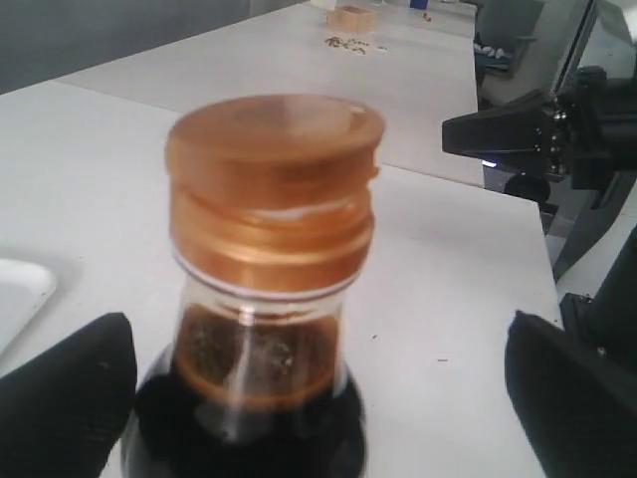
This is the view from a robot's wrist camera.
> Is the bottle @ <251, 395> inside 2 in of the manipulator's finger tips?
Yes
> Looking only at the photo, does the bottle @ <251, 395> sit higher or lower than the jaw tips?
Lower
